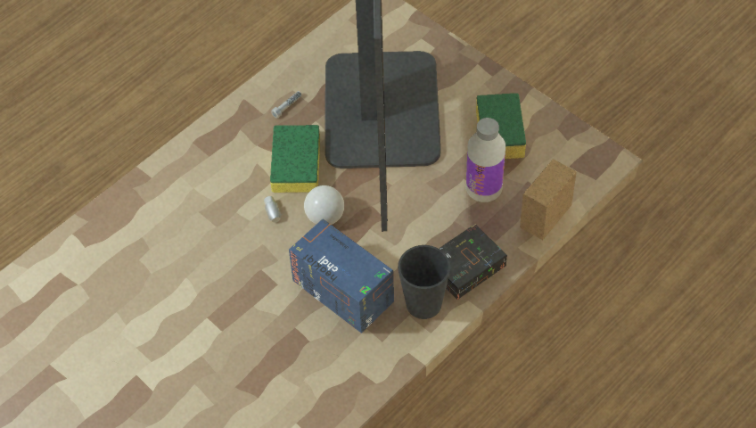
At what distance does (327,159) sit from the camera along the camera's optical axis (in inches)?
82.37

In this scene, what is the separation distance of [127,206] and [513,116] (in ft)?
1.885

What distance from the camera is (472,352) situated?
260.0 centimetres

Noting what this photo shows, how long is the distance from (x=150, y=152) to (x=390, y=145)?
0.919 meters

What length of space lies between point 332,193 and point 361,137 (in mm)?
145

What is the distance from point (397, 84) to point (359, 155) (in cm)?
14.7

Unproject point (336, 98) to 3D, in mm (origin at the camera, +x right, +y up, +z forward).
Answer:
(-62, 174, 2157)

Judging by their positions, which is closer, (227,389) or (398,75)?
(227,389)

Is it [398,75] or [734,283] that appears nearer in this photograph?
[398,75]

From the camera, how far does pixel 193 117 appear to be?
293.8cm

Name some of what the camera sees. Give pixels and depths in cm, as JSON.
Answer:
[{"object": "cup", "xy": [423, 274], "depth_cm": 193.8}, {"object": "box", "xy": [341, 275], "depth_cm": 188.9}]

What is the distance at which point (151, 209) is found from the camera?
6.751ft

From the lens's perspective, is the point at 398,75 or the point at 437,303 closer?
the point at 437,303

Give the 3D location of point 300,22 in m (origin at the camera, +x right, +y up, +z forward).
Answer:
(-0.166, 0.412, 3.086)

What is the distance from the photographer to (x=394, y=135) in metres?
2.113

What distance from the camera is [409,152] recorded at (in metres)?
2.094

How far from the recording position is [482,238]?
6.493 feet

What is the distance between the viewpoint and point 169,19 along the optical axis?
122.08 inches
